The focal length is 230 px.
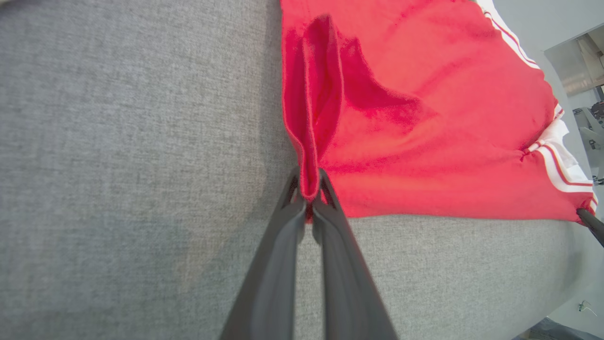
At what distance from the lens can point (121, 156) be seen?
0.289ft

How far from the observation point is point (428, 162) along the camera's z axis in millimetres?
165

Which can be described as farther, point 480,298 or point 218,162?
point 480,298

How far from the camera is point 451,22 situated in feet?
0.718

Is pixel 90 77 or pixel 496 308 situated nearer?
pixel 90 77

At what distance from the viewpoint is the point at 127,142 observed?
3.53 inches

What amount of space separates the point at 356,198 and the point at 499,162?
0.177 meters

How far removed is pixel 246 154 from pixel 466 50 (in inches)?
9.80

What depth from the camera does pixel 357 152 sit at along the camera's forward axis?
0.455 ft

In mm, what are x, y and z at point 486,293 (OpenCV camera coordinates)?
(154, 111, 186)

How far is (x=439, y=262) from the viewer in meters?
0.160

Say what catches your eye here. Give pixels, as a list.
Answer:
- red hem (308, 181)

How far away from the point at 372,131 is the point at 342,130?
2.3cm

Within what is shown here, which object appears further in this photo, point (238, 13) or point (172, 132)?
point (238, 13)

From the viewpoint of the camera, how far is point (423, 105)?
162mm

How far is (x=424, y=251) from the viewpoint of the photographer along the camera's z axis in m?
0.154

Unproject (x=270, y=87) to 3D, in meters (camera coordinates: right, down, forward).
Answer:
(-0.017, -0.039, 0.121)

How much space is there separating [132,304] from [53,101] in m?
0.082
